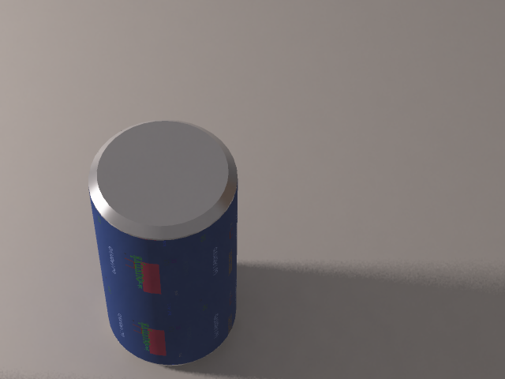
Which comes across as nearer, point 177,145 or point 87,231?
point 177,145

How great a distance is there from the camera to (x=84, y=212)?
2.224 ft

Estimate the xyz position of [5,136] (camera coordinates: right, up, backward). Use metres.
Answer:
(-0.142, 0.030, -0.708)

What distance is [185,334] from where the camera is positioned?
1.952 feet

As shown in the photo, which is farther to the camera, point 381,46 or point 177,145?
point 381,46

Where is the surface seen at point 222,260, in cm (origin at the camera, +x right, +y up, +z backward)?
(-1.4, -3.3, -56.4)

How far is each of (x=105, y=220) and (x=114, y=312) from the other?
0.273ft

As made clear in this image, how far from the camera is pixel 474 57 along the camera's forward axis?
751mm

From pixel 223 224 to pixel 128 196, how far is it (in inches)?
1.73

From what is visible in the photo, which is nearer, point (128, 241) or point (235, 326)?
point (128, 241)

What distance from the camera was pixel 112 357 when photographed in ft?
2.052

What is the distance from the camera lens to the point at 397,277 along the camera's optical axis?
0.656 metres

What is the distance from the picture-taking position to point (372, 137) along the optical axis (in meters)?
0.712

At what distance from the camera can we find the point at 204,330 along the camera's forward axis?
60.0 cm

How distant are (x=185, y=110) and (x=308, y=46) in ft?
0.294

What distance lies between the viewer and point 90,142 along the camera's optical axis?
2.319 ft

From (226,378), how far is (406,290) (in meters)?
0.108
